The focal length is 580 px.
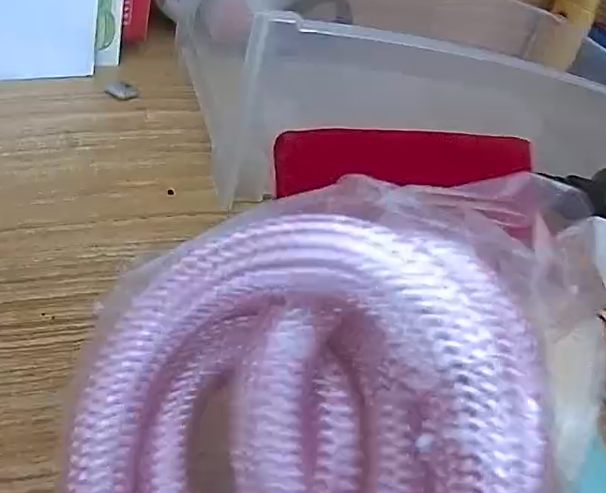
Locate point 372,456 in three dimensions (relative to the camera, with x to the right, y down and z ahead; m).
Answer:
(0.010, 0.031, 0.081)

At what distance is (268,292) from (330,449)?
2.6cm

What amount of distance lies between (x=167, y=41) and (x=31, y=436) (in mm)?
268

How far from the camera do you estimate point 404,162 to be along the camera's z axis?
0.181 m

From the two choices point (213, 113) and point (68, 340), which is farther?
point (213, 113)

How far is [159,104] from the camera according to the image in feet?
0.845

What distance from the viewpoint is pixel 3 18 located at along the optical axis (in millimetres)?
252

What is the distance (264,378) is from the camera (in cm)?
8.6

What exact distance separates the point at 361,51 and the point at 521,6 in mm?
253

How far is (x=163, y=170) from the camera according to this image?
0.214 metres

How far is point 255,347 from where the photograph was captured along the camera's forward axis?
8.9 cm

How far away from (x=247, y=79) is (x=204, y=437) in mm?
151

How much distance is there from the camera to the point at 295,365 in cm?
8.7

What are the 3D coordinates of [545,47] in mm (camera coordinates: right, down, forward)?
(179, -158, 394)

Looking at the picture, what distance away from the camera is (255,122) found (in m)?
0.221

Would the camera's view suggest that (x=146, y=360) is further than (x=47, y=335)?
No

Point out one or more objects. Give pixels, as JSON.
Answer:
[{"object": "clear plastic bin", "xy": [411, 91]}]

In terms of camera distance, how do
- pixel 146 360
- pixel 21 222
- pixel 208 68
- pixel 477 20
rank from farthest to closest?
pixel 477 20 → pixel 208 68 → pixel 21 222 → pixel 146 360
